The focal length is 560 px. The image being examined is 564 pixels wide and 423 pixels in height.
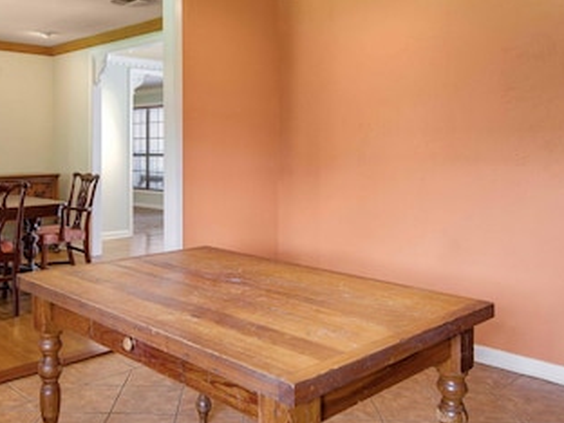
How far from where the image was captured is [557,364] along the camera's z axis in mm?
3137

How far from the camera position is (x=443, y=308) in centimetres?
167

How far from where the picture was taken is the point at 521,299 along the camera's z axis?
320 centimetres

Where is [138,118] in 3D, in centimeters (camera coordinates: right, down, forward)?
(-282, -183, 1057)

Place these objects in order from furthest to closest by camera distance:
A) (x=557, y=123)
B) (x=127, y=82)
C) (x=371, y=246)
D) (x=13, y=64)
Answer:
(x=127, y=82)
(x=13, y=64)
(x=371, y=246)
(x=557, y=123)

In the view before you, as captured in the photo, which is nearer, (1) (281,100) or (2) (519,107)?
(2) (519,107)

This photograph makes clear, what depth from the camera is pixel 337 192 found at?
3870 mm

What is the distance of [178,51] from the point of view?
3417 millimetres

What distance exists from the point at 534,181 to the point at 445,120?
573 millimetres

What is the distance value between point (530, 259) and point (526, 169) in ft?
1.54

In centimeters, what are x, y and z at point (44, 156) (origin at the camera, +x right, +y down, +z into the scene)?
(-291, -67, 652)

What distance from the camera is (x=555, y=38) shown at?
295 cm

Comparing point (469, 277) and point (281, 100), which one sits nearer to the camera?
point (469, 277)

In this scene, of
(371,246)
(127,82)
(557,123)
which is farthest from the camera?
(127,82)

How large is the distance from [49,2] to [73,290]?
11.5 feet

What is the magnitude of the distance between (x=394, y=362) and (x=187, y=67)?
2536mm

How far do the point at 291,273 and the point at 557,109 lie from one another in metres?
1.80

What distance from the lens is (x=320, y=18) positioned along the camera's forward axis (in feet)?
12.5

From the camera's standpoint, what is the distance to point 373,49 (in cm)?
359

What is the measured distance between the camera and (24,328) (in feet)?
11.8

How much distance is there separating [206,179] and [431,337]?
2.37 meters

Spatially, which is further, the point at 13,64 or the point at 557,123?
the point at 13,64

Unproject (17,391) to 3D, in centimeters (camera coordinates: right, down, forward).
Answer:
(-129, 87, 270)
